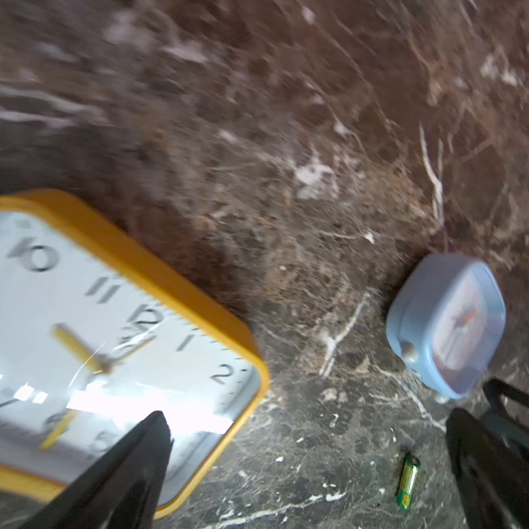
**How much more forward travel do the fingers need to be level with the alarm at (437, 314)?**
Around 0.103 m forward.

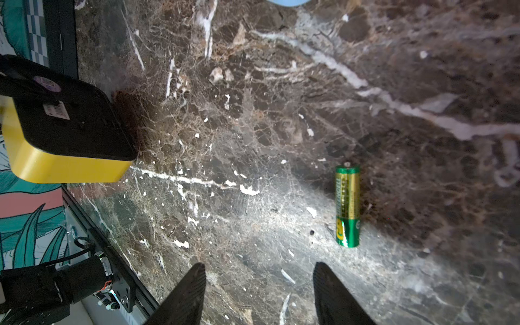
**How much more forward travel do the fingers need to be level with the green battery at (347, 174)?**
Around 0.033 m forward.

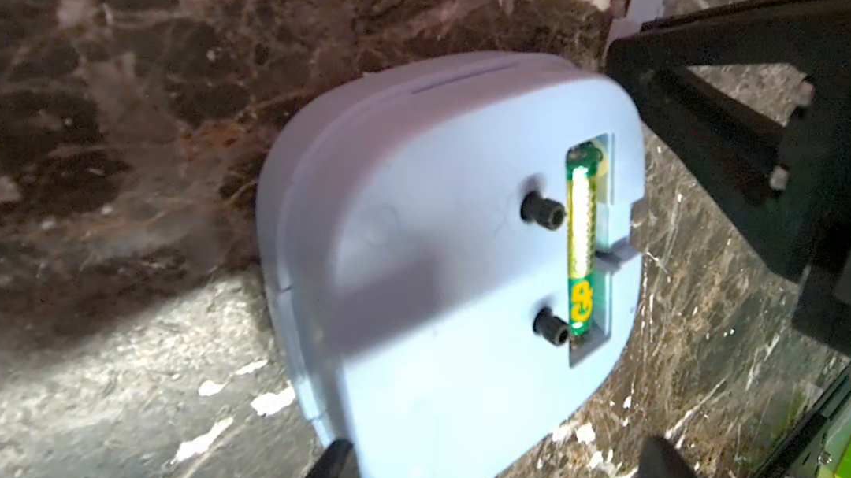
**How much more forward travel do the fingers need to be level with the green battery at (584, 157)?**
Around 0.052 m forward.

